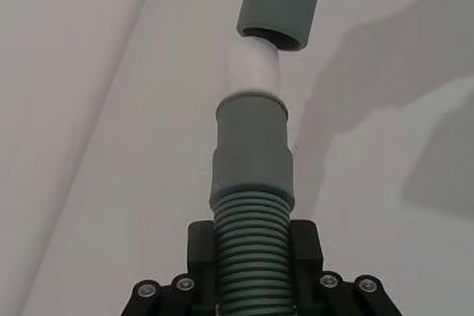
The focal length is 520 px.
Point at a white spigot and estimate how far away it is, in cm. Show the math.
Position in the image: (255, 69)
Edge pixels: (227, 67), (279, 69)
Apparent size = sqrt((279 - 227)**2 + (69 - 67)**2) = 52 px
Actual size ~ 1.7 cm
Depth = focal length * actual size / apparent size = 520 * 1.7 / 52 = 17.0 cm
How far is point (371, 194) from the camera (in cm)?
26.2
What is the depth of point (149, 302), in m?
0.139
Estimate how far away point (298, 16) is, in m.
0.172
